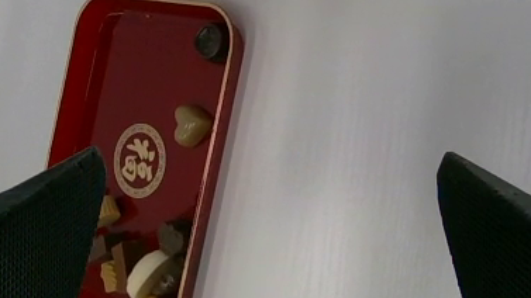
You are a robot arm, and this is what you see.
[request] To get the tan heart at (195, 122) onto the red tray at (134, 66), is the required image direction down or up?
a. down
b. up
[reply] b.
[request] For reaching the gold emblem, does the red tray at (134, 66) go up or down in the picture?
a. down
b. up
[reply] a.
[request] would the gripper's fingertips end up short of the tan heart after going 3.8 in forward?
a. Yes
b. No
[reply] a.
